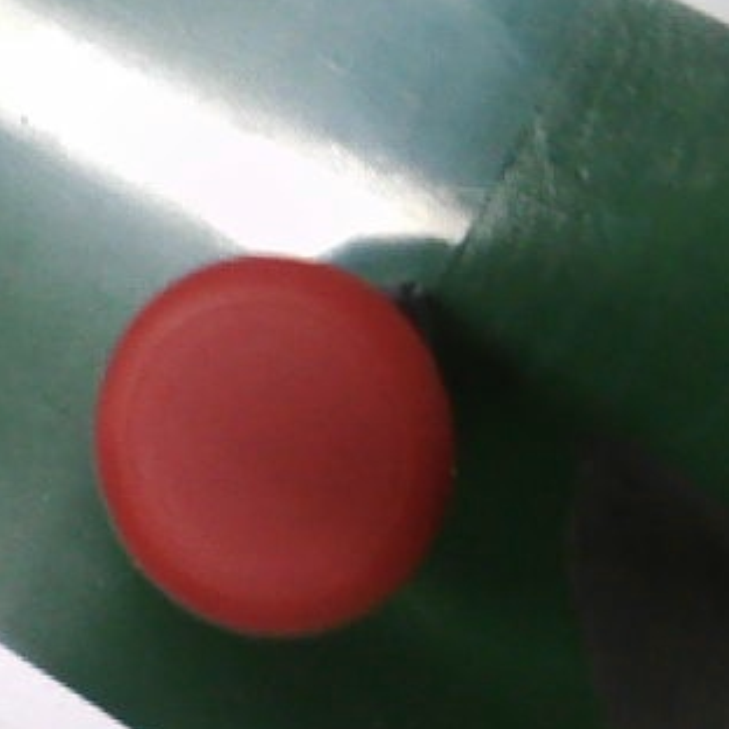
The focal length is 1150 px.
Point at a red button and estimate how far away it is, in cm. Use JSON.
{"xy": [274, 428], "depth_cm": 13.0}
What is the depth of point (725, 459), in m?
0.180
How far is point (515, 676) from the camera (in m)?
0.184
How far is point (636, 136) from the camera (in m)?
0.185
